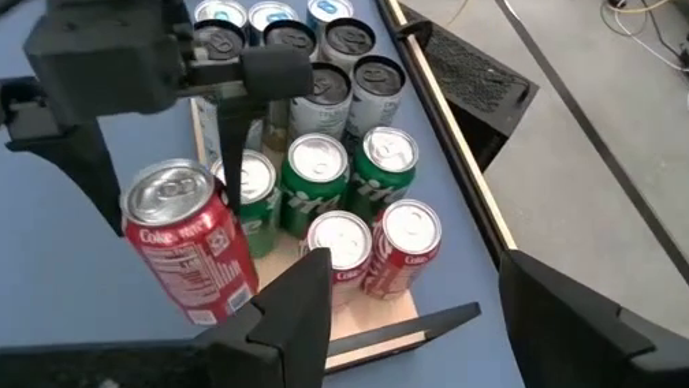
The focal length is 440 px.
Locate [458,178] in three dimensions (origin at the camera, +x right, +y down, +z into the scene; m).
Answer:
(0.164, -0.022, 0.625)

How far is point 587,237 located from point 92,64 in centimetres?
174.0

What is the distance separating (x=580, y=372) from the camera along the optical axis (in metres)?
0.069

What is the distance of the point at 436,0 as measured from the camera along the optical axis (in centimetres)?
223.9

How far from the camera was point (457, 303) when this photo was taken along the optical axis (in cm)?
52.8

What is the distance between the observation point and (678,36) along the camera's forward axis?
244.6 cm

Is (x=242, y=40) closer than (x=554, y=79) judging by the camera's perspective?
Yes

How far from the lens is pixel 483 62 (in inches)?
46.18

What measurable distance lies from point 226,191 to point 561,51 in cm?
235.8

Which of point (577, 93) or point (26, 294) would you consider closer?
point (26, 294)

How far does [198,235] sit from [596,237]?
1.687 metres

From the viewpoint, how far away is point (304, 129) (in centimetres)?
43.7

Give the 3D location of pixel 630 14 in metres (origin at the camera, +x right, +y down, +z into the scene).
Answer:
(1.703, -1.072, 2.477)

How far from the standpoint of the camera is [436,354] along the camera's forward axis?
0.495 meters

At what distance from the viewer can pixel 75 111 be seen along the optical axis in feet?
0.668

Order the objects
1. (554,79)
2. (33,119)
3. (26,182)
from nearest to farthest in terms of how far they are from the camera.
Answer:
(33,119) → (26,182) → (554,79)

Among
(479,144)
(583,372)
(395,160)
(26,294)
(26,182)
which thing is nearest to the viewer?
(583,372)

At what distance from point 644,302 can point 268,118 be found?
1.565 metres

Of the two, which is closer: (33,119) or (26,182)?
(33,119)

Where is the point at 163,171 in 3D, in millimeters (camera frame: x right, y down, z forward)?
(-110, -14, 281)

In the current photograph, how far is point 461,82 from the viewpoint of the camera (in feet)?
3.748

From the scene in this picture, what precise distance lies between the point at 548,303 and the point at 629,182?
6.762 ft

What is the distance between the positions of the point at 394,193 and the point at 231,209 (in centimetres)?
20.1
